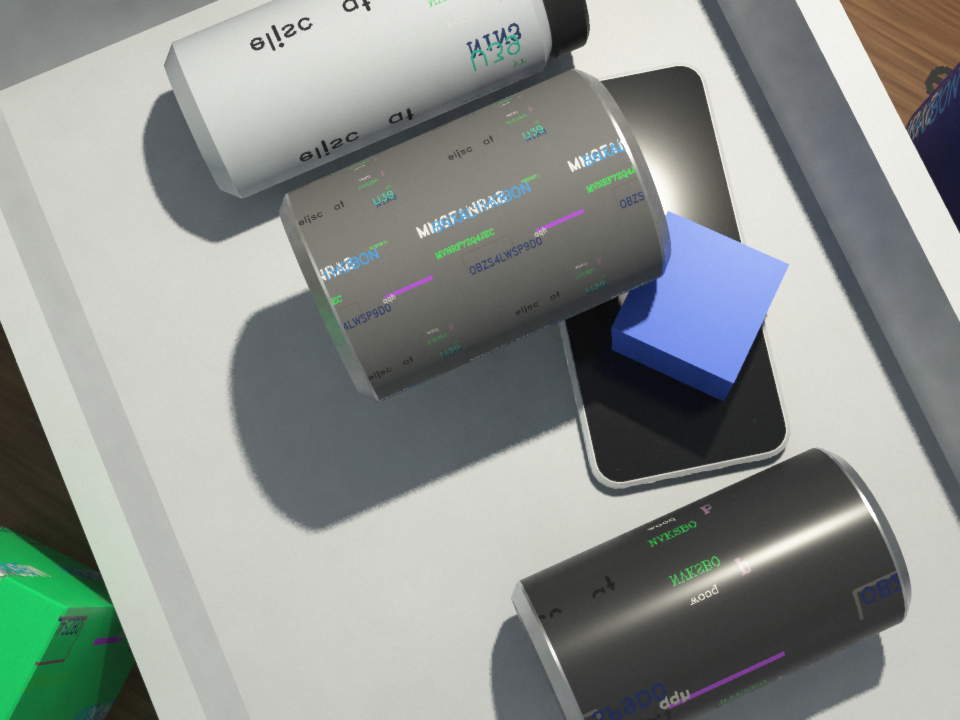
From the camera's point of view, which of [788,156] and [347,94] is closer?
[347,94]

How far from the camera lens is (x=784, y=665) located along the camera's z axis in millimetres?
468

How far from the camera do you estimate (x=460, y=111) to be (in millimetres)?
553

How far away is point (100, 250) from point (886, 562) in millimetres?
308

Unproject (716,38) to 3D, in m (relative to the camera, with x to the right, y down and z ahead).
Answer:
(0.093, -0.126, 0.558)

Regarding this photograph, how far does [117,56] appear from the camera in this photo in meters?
0.557

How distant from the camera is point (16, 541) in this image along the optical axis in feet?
1.623

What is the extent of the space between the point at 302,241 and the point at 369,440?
0.120 meters

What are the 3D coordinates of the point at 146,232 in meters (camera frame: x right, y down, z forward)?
(-0.128, -0.049, 0.545)

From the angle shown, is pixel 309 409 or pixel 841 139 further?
pixel 309 409

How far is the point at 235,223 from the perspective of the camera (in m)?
0.546

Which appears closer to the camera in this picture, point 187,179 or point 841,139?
point 841,139

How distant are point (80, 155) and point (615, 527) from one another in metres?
0.249

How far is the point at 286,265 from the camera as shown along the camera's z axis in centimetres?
54.3

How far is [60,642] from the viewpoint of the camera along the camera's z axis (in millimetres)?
410

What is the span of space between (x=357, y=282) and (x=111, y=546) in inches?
4.65

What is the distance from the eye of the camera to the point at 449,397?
53.5cm
